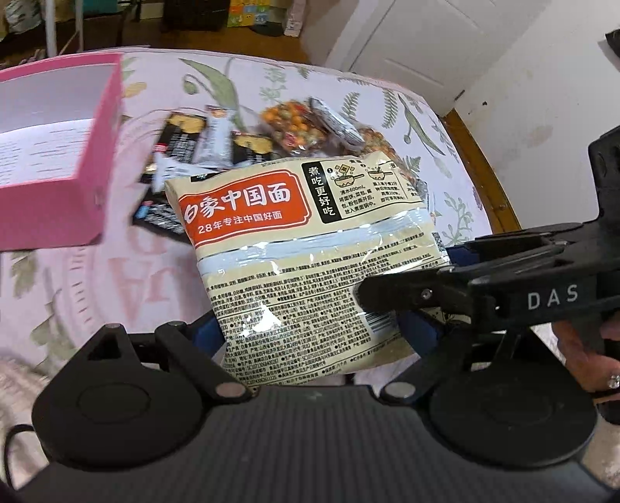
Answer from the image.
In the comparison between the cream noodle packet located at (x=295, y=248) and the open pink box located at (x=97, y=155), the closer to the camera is the cream noodle packet.
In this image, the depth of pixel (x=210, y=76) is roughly 41.6 cm.
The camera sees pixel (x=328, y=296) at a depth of 13.9 cm.
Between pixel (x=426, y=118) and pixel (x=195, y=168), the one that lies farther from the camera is pixel (x=426, y=118).
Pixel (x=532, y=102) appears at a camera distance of 116.6 cm.
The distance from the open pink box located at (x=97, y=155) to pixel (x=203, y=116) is 20.0 cm.
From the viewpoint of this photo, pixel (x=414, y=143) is 53.4 cm away.
